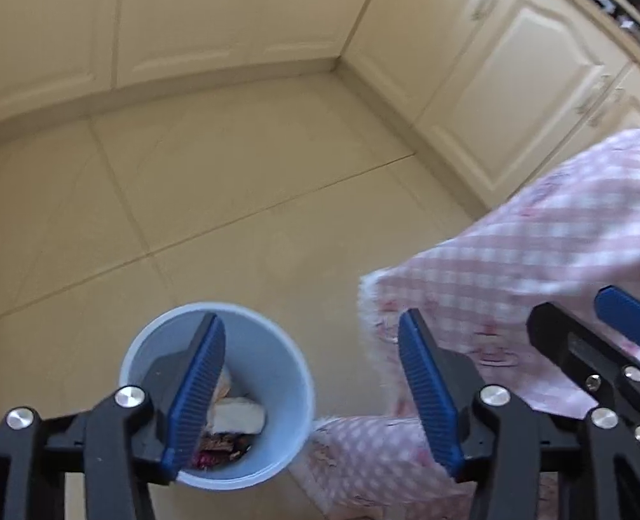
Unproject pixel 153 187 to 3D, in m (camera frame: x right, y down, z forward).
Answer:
(-0.399, -0.167, 0.867)

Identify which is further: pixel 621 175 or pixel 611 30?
pixel 611 30

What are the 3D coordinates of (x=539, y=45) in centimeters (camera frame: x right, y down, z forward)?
(60.5, -56.1, 82.0)

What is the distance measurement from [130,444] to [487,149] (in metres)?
1.223

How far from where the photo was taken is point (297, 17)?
1045 millimetres

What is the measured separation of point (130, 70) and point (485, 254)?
0.962 meters

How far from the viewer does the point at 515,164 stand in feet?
3.413

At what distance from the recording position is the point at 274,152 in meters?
1.071

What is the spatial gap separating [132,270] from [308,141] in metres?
0.659

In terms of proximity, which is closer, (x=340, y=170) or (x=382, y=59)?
(x=340, y=170)

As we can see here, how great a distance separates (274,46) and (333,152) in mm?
397

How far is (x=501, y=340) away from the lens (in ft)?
1.072

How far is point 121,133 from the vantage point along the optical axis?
2.966 ft

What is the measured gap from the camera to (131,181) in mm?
848

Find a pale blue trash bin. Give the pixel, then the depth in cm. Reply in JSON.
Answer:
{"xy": [285, 372], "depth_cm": 53.6}

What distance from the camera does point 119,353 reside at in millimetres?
659

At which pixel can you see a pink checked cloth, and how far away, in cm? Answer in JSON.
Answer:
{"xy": [593, 242], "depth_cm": 25.1}

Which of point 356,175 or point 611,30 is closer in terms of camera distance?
point 611,30

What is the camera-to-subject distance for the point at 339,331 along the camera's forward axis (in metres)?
0.862
